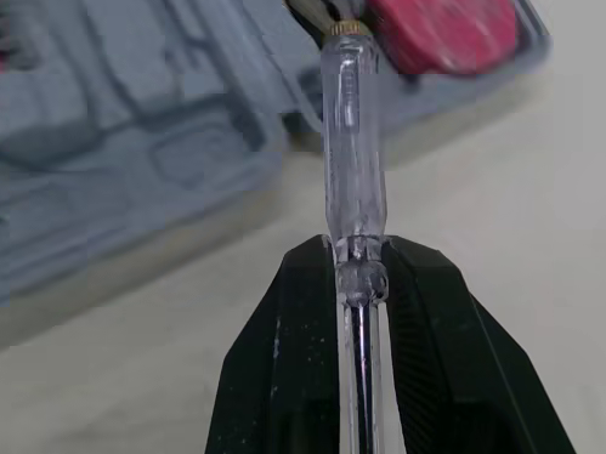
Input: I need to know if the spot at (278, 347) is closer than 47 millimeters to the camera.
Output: No.
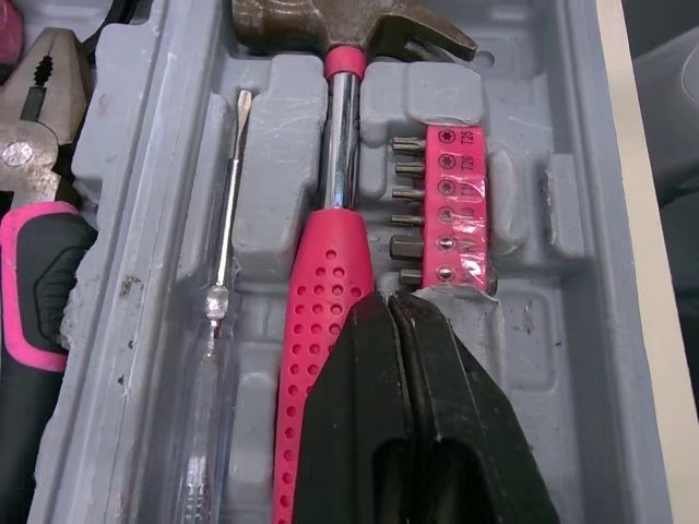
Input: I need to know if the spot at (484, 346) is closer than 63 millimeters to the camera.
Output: No.
